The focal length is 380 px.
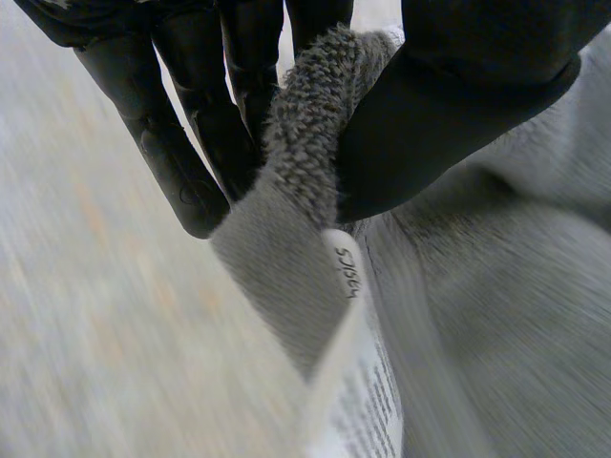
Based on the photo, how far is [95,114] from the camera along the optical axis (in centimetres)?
56.2

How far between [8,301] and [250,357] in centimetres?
34.0

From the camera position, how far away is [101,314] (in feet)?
1.704

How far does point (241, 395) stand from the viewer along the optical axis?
52.5cm

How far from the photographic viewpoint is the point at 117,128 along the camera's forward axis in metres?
0.562

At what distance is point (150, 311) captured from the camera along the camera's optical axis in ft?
1.731

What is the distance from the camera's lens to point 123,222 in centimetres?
54.2

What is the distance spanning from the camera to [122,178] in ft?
1.810

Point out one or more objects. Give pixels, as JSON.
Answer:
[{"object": "white printed care label", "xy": [362, 411]}]

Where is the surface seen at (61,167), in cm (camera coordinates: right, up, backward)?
(-35.9, 9.5, -54.5)

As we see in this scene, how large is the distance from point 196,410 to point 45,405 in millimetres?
197

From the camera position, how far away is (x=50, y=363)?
1.647ft

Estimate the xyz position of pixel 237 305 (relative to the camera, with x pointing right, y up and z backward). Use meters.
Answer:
(-0.100, -0.107, -0.544)

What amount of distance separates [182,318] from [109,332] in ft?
0.330

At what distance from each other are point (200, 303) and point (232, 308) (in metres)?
0.045
